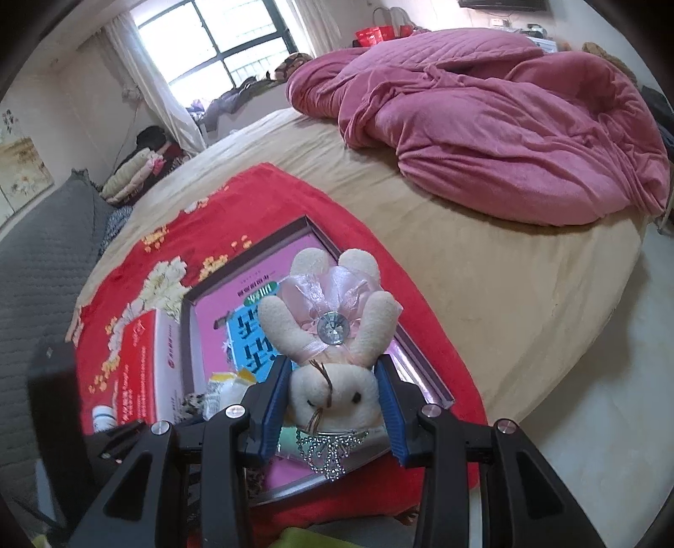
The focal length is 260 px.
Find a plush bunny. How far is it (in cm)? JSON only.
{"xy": [333, 389], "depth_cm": 9.7}
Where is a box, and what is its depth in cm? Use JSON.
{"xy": [151, 393], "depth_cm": 18.9}
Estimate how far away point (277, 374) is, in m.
0.10
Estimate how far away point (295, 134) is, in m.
0.81
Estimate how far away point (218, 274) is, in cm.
35.1
